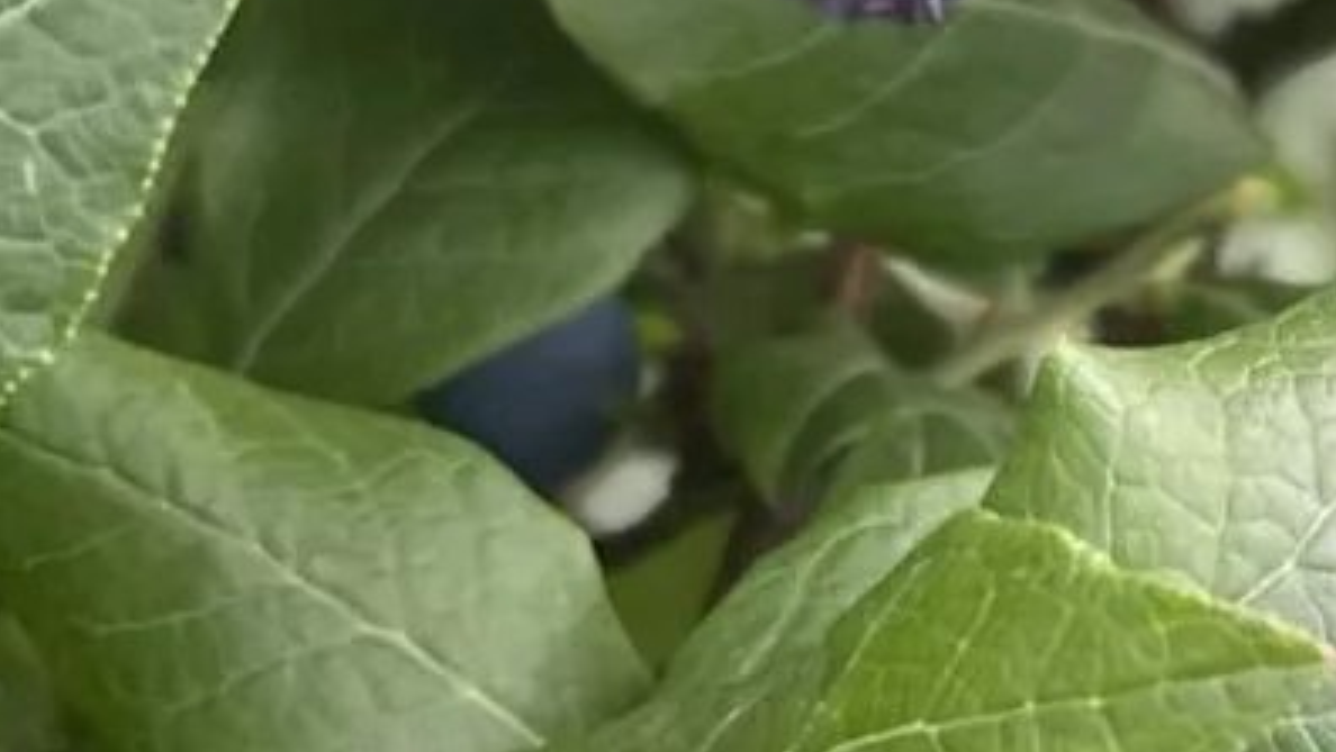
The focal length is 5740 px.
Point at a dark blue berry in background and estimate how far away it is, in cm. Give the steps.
Position in the image: (548, 396)
Edge pixels: (457, 436), (639, 349)
Span in pixels = sqrt((639 - 457)**2 + (436 - 349)**2) = 202 px
Actual span ~ 1.1 cm
Depth = focal length * actual span / span in pixels = 5740 * 1.1 / 202 = 31.3 cm
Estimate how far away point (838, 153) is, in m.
0.287
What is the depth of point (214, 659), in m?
0.249
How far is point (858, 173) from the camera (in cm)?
28.9
